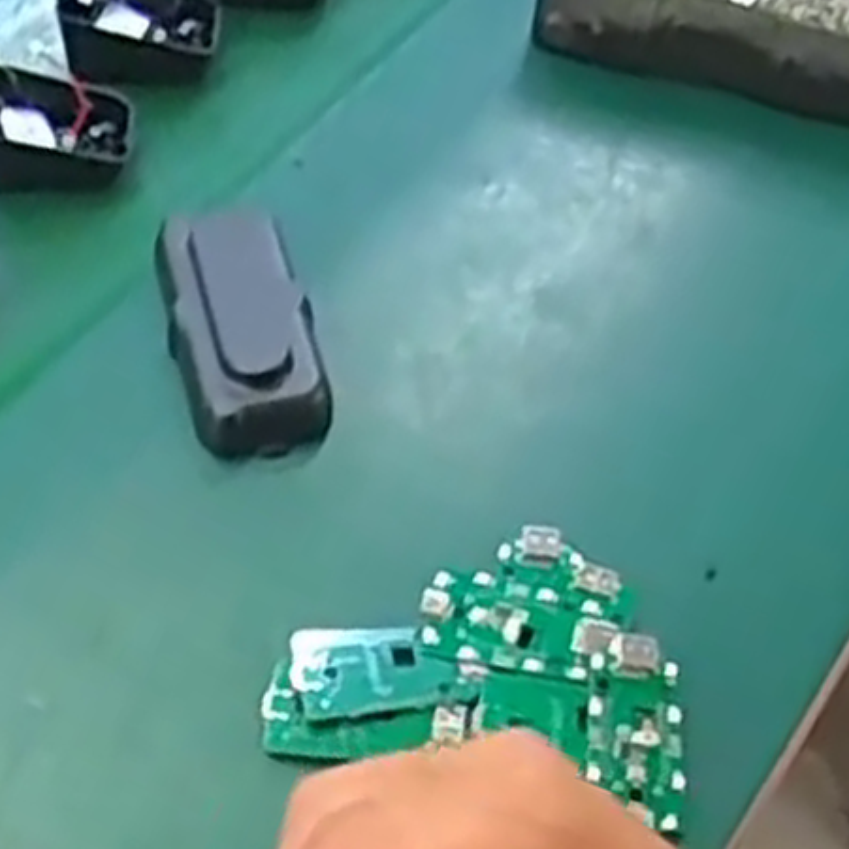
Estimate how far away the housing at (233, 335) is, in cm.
55.2
